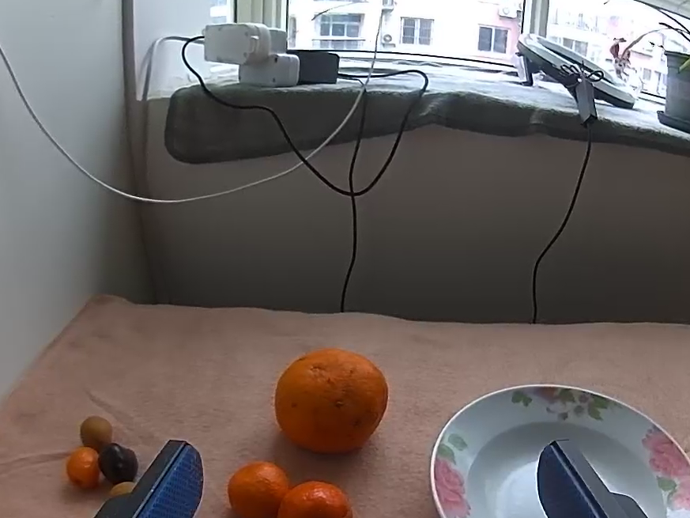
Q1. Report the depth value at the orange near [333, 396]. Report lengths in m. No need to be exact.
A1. 0.29 metres

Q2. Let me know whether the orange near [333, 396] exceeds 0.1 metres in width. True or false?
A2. False

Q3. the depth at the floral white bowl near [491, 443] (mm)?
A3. 304 millimetres

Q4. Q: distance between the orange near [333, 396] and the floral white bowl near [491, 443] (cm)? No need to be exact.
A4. 11 centimetres

